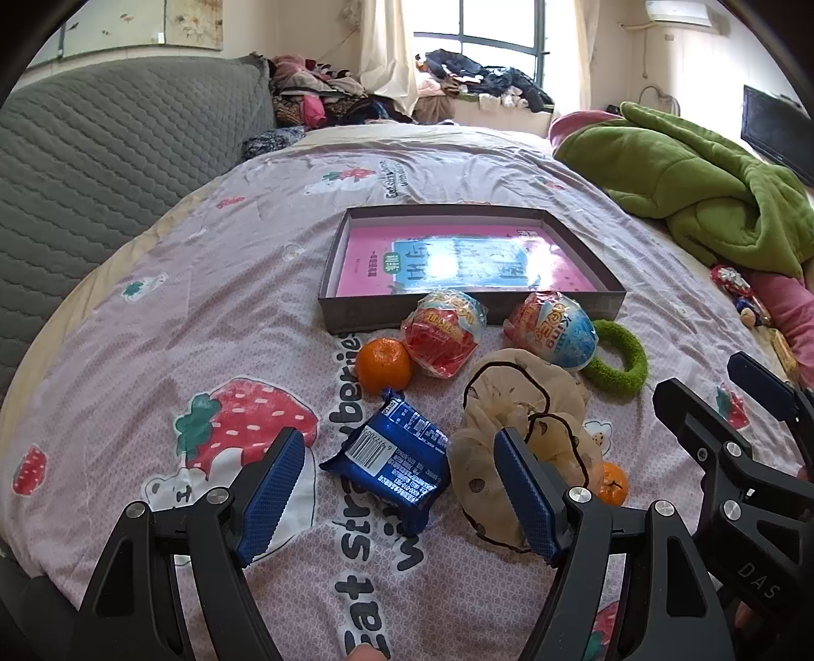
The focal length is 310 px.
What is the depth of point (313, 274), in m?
0.34
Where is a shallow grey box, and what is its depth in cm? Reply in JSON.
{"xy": [501, 302], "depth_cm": 25.9}
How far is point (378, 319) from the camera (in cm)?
26.6
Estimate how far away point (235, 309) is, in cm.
29.4
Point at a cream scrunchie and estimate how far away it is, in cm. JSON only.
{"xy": [514, 407], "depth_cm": 16.4}
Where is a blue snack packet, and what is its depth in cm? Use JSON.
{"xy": [394, 460], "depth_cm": 16.7}
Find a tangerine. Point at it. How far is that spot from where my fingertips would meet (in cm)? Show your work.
Where the fingertips would meet: at (401, 430), depth ≈ 13.1 cm
Tangerine: at (382, 365), depth ≈ 21.1 cm
Forward = object depth − fingertip depth = 21.1 − 13.1 = 8.0 cm
Right of the fingertips ≈ -1.3 cm
Down from the fingertips ≈ -2.3 cm
Distance = √(forward² + right² + down²) = √(8.0² + (-1.3)² + (-2.3)²) = 8.4 cm
